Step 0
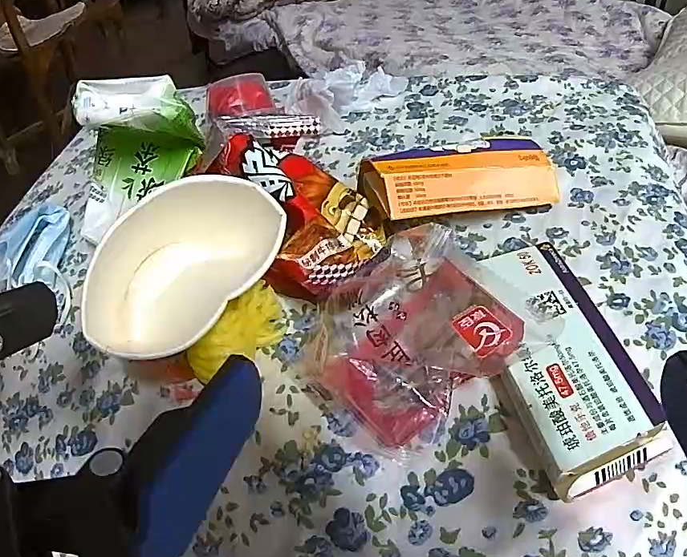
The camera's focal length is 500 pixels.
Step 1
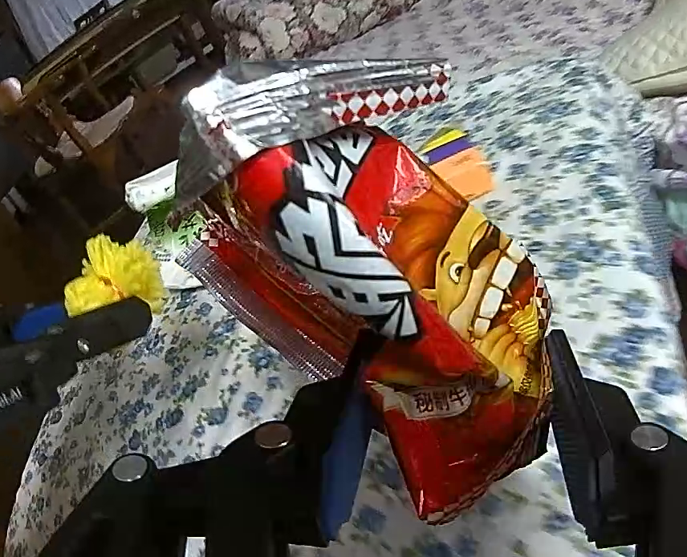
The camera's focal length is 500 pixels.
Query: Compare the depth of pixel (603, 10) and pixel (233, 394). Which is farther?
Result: Pixel (603, 10).
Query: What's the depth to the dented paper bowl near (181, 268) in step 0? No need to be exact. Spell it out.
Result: Nineteen centimetres.
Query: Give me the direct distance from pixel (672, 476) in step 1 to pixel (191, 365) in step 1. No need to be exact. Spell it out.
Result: Thirty-three centimetres.
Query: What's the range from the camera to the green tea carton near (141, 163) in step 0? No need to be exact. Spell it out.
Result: Twenty-eight centimetres.
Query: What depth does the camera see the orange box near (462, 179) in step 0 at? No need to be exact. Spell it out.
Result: Twenty-three centimetres.
